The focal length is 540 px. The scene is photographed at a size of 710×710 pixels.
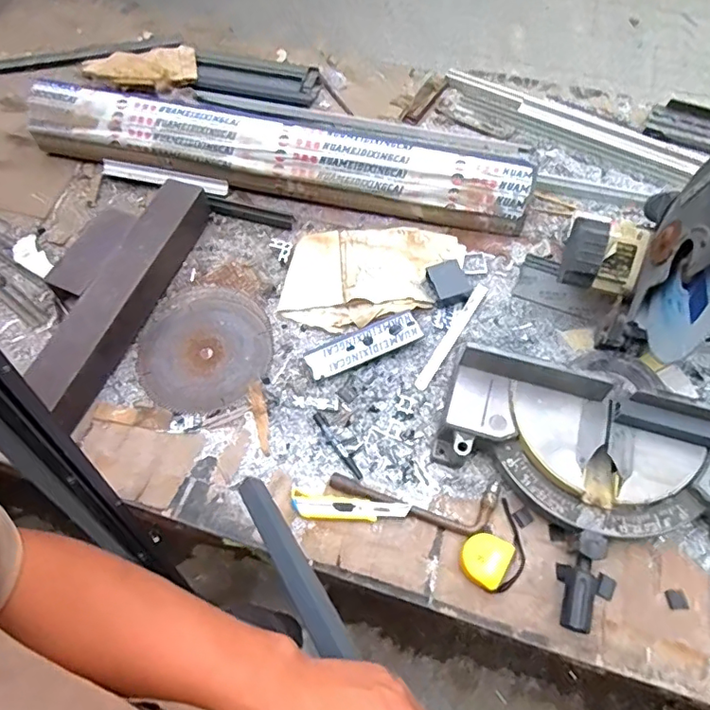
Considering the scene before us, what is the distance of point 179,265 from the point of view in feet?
3.509

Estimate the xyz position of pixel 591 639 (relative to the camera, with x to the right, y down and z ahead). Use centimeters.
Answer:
(32.5, 39.2, 74.2)

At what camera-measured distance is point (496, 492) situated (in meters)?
0.835

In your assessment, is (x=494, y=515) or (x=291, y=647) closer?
(x=291, y=647)

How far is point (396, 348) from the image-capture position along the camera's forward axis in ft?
3.184

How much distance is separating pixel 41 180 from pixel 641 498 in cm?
127.6

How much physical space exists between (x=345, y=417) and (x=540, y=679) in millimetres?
931

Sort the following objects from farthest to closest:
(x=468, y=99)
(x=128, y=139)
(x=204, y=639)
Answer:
(x=468, y=99), (x=128, y=139), (x=204, y=639)

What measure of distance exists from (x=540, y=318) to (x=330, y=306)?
38.8 cm

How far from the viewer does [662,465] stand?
784 millimetres

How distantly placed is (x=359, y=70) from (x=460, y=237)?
1.843 ft

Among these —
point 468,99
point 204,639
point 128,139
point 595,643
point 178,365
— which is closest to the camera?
point 204,639

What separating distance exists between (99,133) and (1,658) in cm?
110.2

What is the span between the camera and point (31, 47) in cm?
131.6

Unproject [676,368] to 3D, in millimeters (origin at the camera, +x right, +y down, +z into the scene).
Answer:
(527, 22, 883)

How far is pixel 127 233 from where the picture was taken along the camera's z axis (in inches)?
39.67

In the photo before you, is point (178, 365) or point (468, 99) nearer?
point (178, 365)

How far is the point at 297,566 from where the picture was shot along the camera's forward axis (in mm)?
739

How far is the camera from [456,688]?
52.11 inches

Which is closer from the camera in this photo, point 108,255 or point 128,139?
point 108,255

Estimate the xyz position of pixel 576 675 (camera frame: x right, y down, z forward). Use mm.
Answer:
(547, 789, 1327)

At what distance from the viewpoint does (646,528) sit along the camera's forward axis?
76.7 centimetres

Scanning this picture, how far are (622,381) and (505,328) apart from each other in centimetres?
21.6
